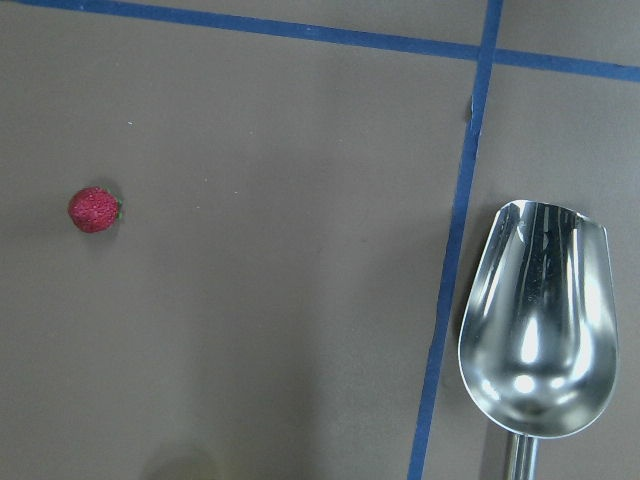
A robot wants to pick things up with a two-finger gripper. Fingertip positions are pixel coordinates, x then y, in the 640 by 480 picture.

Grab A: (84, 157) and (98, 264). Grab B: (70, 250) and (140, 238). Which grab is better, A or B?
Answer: A

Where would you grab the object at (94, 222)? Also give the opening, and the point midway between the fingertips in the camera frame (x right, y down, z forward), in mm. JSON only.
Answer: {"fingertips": [[98, 173], [99, 247]], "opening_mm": 53, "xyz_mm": [-159, -20, 331]}

